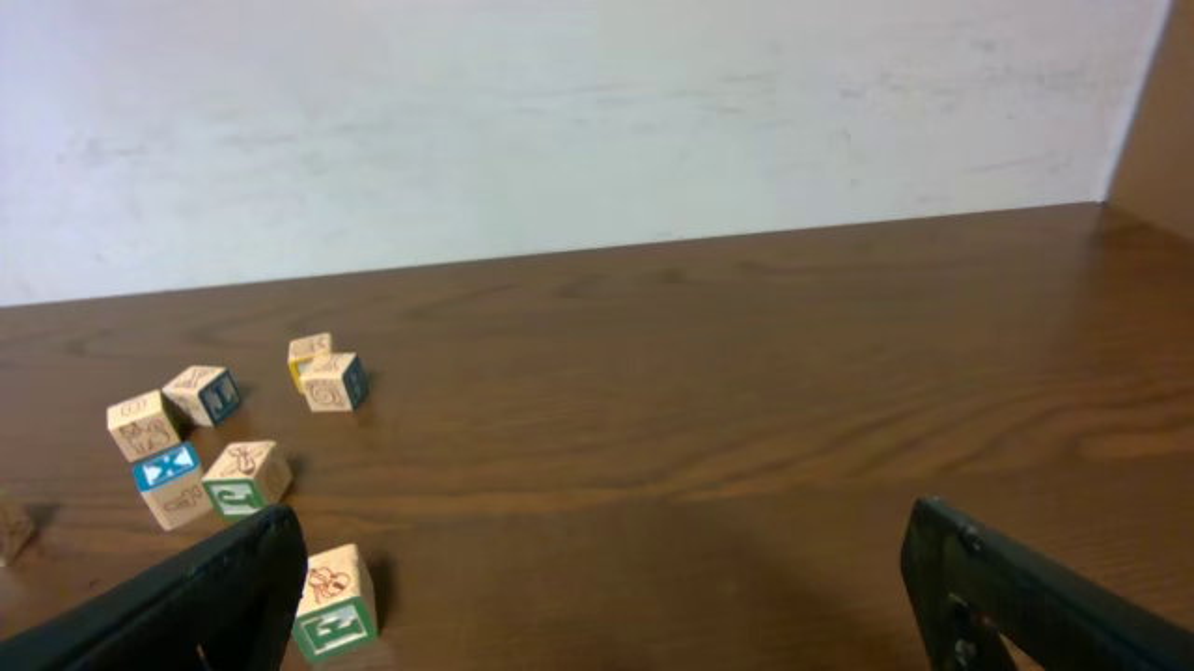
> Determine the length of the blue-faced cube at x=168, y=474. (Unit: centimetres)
4.1 centimetres
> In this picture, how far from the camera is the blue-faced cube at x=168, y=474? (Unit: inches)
12.8 inches
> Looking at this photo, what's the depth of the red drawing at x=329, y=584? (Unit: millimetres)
256 millimetres
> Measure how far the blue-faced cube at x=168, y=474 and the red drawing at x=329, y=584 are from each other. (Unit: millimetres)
139 millimetres
